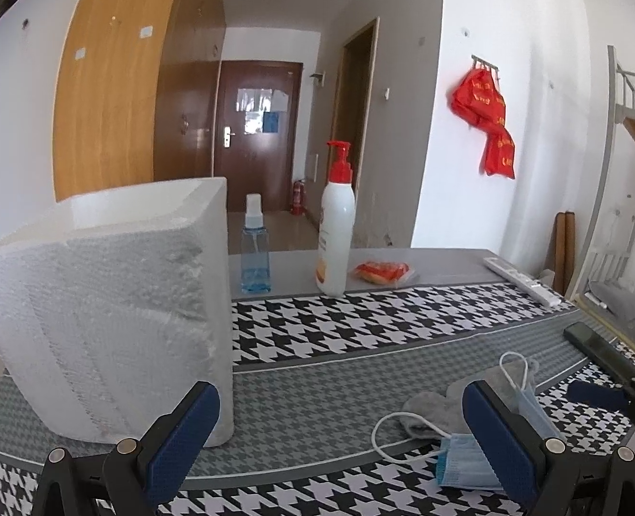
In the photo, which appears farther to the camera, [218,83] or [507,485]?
[218,83]

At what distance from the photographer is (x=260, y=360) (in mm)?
262

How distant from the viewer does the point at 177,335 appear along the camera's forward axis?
0.423 ft

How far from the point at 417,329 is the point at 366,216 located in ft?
5.66

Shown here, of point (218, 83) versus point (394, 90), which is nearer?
point (394, 90)

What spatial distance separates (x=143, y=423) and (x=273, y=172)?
3.73 metres

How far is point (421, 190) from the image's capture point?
135.9 centimetres

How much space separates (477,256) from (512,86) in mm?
1403

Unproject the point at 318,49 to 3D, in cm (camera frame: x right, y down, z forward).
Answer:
(-4.8, -273.0, 312.6)

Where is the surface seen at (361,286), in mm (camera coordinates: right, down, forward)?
(63, 40, 415)

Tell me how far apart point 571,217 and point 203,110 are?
3290mm

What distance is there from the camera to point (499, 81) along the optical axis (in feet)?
3.90

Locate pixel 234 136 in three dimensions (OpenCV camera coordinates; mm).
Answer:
(-1034, -1523, 3353)

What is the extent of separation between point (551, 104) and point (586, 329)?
1894 millimetres

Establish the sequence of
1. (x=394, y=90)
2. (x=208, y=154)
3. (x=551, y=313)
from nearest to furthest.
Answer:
1. (x=551, y=313)
2. (x=394, y=90)
3. (x=208, y=154)

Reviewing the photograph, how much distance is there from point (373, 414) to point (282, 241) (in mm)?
2616

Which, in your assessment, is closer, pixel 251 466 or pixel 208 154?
pixel 251 466

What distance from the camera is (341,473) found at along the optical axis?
15.8cm

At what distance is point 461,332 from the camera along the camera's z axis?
32.0 cm

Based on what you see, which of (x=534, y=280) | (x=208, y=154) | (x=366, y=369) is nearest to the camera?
(x=366, y=369)

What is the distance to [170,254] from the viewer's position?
11.4 centimetres

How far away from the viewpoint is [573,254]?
1698 millimetres

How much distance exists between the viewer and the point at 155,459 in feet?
0.18
